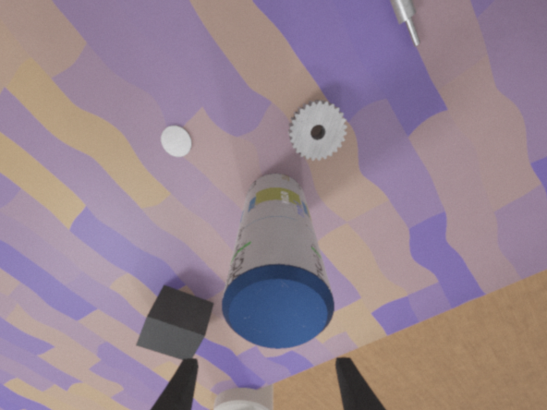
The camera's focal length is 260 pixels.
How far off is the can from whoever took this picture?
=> 10.9 centimeters.
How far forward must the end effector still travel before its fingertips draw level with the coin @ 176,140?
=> 15.8 centimeters.
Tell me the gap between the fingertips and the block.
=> 19.3 centimeters.
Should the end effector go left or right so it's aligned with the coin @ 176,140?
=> Left.
